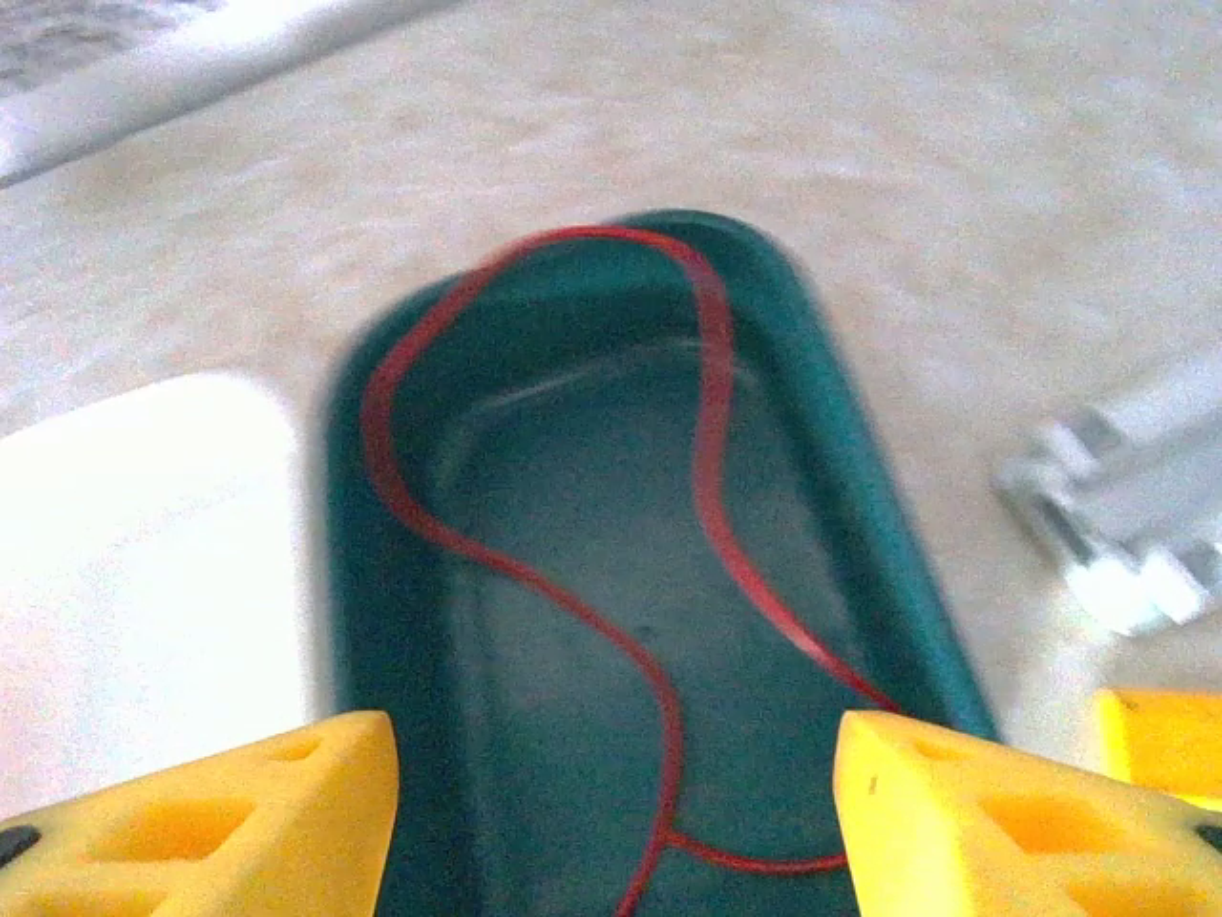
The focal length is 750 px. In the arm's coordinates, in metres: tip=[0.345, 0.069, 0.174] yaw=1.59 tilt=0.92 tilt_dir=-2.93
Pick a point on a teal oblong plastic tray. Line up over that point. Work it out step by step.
Teal oblong plastic tray: at (545, 419)
Spot straight below the gripper: (739, 794)
Gap right in the picture ≈ -0.064 m
Gap up in the picture ≈ 0.136 m
Picture right, in the arm's axes = (cos(yaw), sin(yaw)) = (cos(1.59), sin(1.59)) = (-0.019, 1.000)
Picture up, in the arm's axes = (-sin(yaw), cos(yaw)) = (-1.000, -0.019)
Move = gap right · picture right + gap up · picture up = -0.064 · (-0.019, 1.000) + 0.136 · (-1.000, -0.019) = (-0.135, -0.067) m
New position = tip + move = (0.345, 0.069) + (-0.135, -0.067) = (0.210, 0.002) m
Length of the move = √((-0.135)² + (-0.067)²) = 0.151 m
Lined up before the move (within 0.02 m)? 0.151 ≥ 0.02, so no
